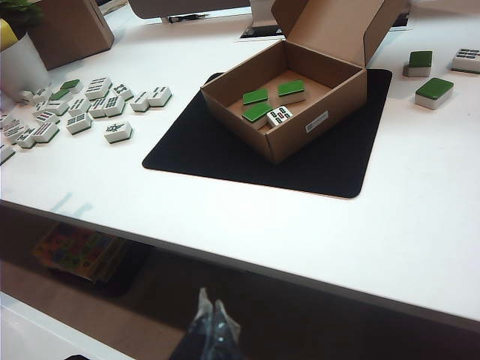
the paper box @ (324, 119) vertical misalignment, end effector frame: 0.11 m down
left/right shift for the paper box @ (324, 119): 0.12 m right
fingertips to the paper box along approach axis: 0.41 m
